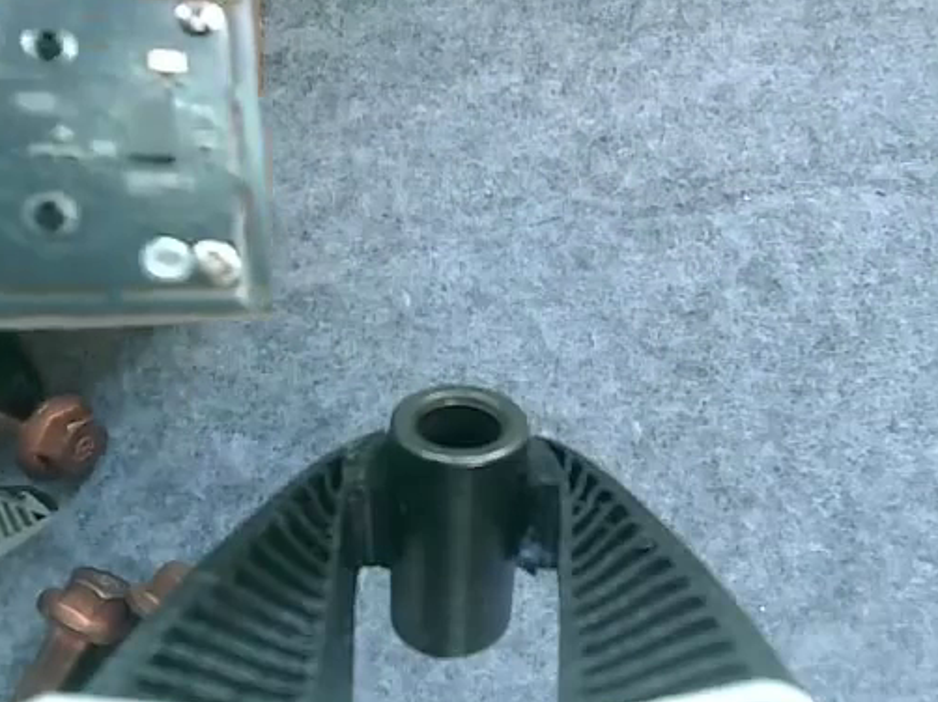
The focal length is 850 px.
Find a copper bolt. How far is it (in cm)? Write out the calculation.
Location: (86, 613)
Edge pixels: (37, 602), (81, 657)
Size in the image = √((81 - 37)² + (657 - 602)²) = 70 px
Physical size ≈ 1.4 cm
Distance = focal length × physical size / size in the image = 850 × 1.4 / 70 = 17.0 cm
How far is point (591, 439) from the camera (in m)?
0.190
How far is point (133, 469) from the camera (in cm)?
19.5
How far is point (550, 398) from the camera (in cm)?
19.4
